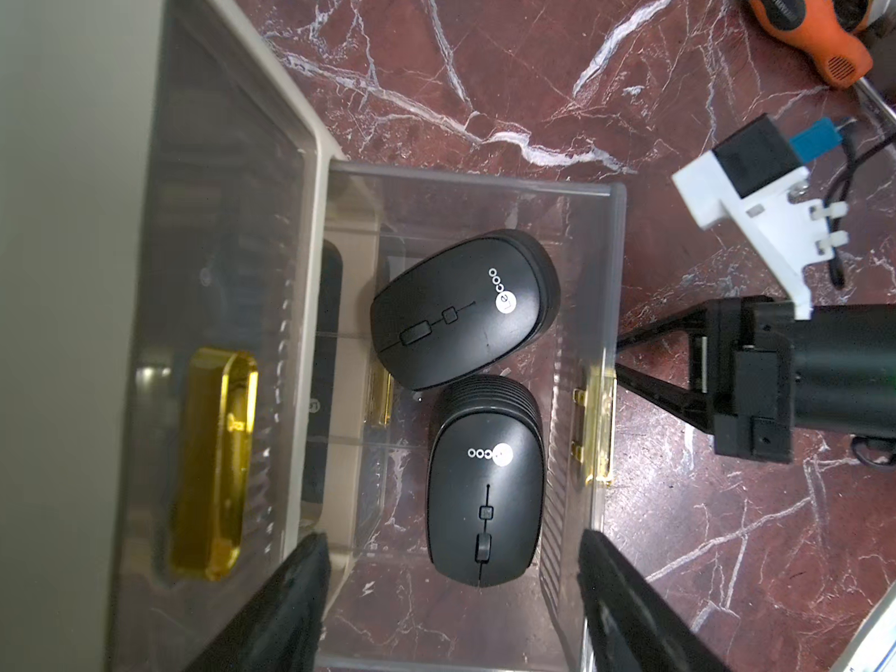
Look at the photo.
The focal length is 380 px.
remaining fingertip advance to the black mouse at (485, 472)? Answer in cm. 6.6 cm.
Which way, and how far, should the hand shift sideways to be centered on the black mouse at (485, 472)? Answer in cm. 1.5 cm right.
Operator question: how far should I jog the arm left/right and up/down to center on the orange screwdriver at (810, 29)? Answer in cm. 24.7 cm right, then 14.7 cm up.
How much approach distance remains between the fingertips and the orange screwdriver at (810, 29)? Answer in cm. 25.8 cm.
